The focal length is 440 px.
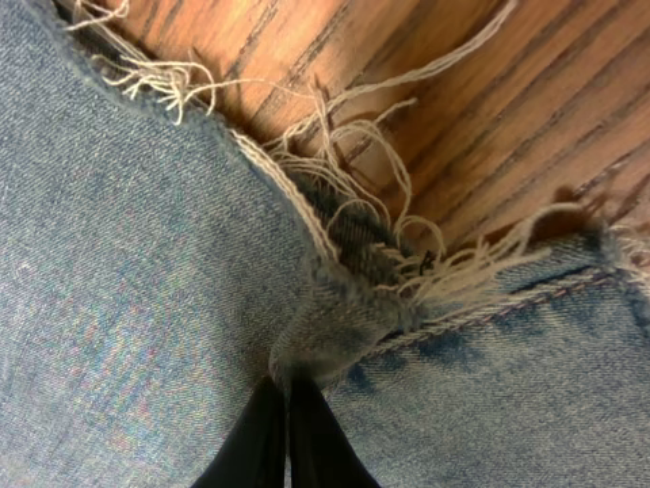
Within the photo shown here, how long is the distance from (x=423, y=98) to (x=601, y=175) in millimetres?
31

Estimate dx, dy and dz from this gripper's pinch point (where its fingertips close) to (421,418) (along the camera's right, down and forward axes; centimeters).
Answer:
(3.0, 0.4, 0.6)

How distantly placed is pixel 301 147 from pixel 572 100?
0.043 m

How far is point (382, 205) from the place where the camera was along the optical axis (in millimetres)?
82

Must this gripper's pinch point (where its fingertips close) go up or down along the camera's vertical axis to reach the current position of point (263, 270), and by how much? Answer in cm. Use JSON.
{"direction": "up", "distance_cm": 2.9}

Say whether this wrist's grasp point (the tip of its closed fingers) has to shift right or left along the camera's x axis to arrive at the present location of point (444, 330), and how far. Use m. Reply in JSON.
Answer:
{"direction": "right", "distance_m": 0.032}

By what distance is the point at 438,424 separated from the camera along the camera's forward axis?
0.101 metres

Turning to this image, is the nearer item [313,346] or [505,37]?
[505,37]

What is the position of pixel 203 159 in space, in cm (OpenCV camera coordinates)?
(-2.4, -1.6, 8.3)

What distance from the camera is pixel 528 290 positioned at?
0.083 m

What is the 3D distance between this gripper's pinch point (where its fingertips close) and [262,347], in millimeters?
13

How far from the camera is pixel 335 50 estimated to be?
72mm

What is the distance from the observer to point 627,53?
0.219 feet

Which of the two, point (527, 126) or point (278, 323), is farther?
point (278, 323)

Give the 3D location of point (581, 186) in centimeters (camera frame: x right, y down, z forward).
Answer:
(4.2, -0.9, 7.5)

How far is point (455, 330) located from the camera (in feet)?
0.292

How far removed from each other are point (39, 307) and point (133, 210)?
44 mm

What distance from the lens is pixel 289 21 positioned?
71 mm

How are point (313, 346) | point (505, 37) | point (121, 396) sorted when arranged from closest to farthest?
point (505, 37), point (313, 346), point (121, 396)

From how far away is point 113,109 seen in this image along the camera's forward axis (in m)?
0.082

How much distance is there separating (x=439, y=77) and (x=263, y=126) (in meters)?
0.031

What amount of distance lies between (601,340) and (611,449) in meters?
0.028

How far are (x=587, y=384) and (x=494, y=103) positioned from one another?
0.191ft

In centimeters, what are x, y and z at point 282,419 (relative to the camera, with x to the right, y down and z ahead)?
(-0.8, 3.3, 8.2)

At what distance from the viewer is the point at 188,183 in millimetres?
86

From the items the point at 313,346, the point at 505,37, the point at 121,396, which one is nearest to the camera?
the point at 505,37

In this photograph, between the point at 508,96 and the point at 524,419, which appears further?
the point at 524,419
